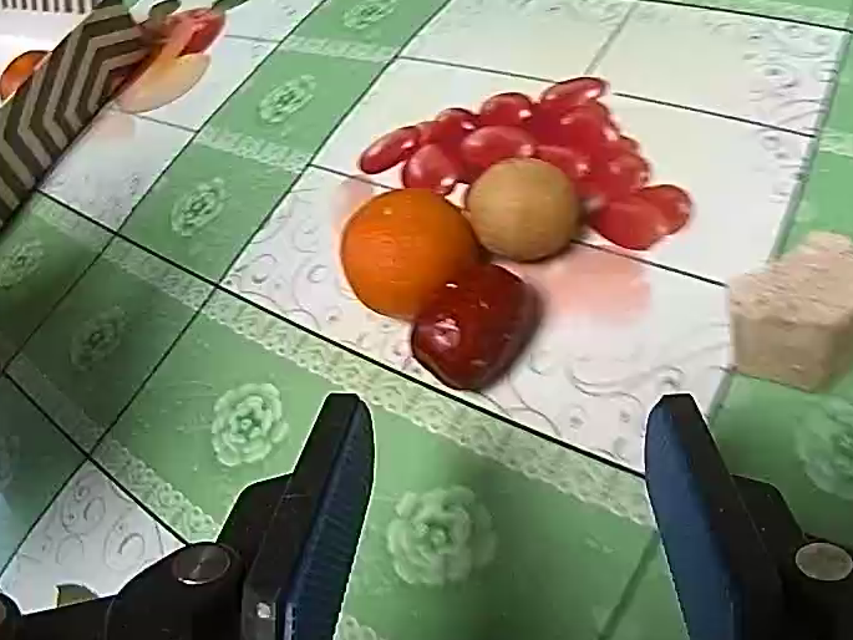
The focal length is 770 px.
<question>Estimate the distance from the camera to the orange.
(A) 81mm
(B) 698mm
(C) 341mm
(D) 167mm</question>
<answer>D</answer>
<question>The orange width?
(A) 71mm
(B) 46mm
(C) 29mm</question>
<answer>C</answer>
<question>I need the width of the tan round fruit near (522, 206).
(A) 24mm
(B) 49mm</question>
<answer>A</answer>
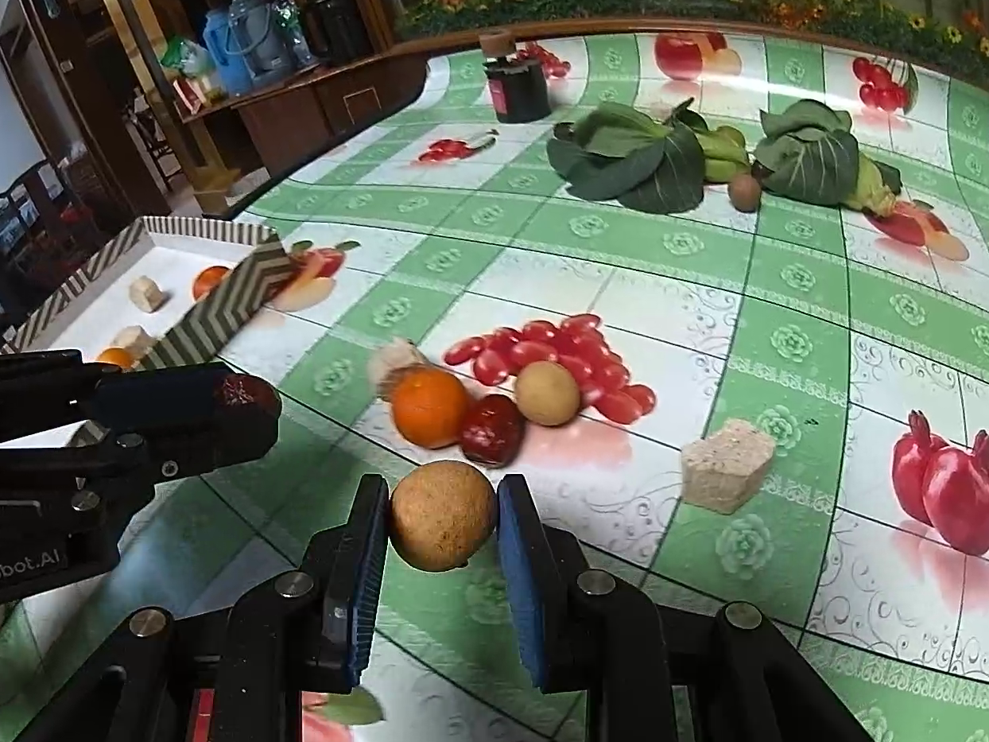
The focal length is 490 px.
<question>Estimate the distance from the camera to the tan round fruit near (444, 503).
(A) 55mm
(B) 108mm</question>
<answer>B</answer>
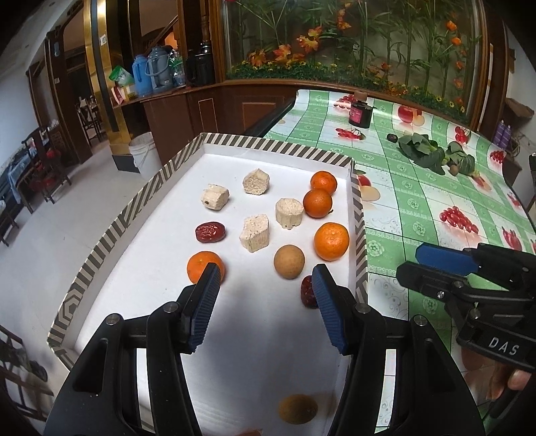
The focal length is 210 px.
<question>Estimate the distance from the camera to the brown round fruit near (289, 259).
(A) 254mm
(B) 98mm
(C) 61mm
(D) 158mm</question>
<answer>D</answer>
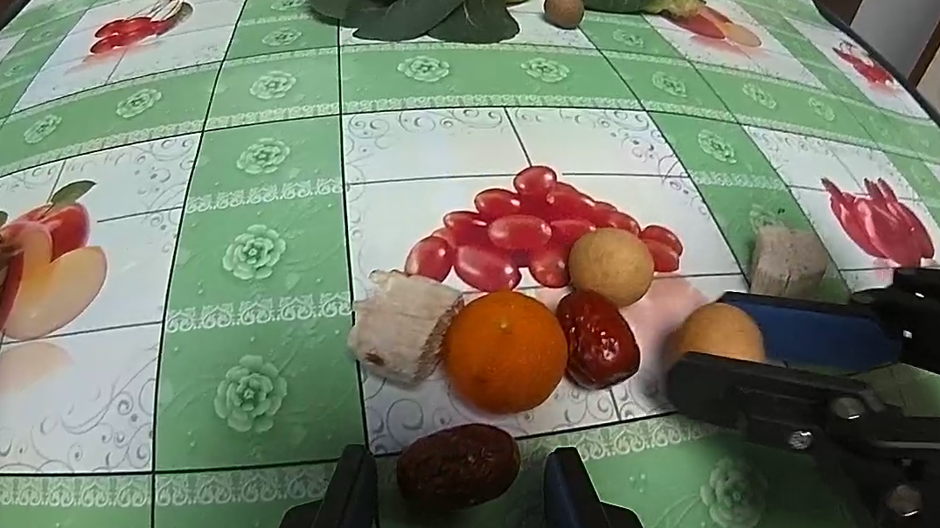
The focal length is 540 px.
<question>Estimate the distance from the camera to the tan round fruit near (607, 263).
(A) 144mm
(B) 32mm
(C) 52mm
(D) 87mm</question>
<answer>A</answer>
